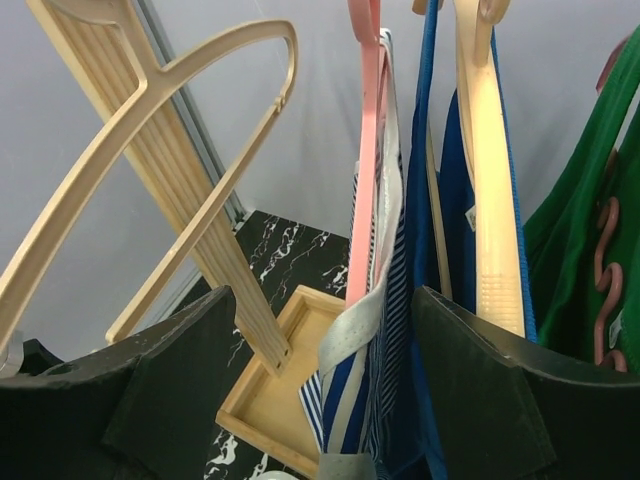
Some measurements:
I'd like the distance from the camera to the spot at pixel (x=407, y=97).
46 centimetres.

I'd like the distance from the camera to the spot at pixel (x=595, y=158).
20 centimetres.

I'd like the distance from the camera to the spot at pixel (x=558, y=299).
21 centimetres.

